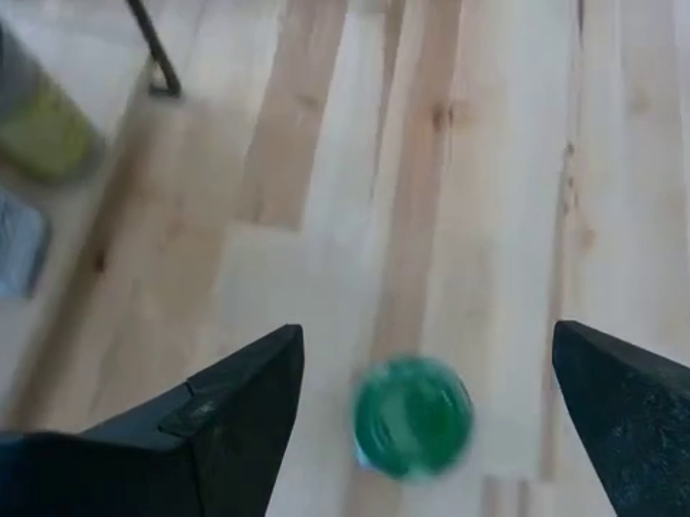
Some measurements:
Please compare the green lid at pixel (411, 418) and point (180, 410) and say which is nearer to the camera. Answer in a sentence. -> In this photo, of the green lid at pixel (411, 418) and point (180, 410), the one closer to the camera is point (180, 410).
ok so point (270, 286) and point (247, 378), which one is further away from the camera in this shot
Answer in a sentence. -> Between point (247, 378) and point (270, 286), the one that lies farther from the camera is point (270, 286).
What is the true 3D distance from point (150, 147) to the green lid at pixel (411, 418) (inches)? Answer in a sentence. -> The Euclidean distance from point (150, 147) to the green lid at pixel (411, 418) measures 10.0 inches.
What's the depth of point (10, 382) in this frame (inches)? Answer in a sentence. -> Along the camera's viewing axis, point (10, 382) is 9.1 inches out.
